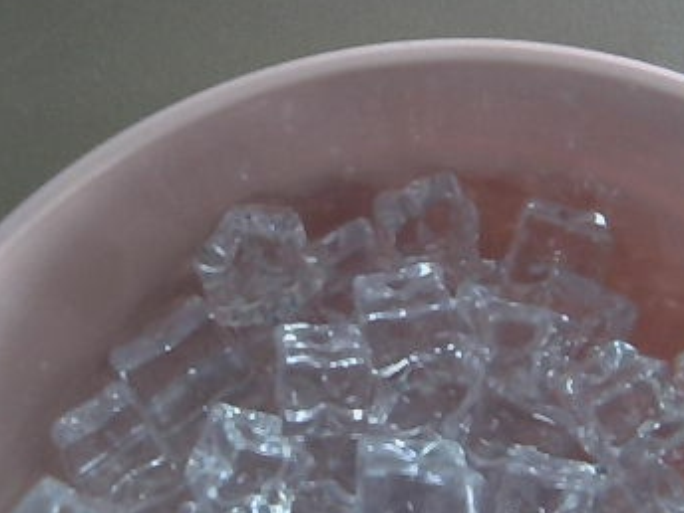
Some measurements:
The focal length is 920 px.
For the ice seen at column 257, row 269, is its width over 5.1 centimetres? No
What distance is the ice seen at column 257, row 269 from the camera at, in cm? Somewhere near 19.2 centimetres.
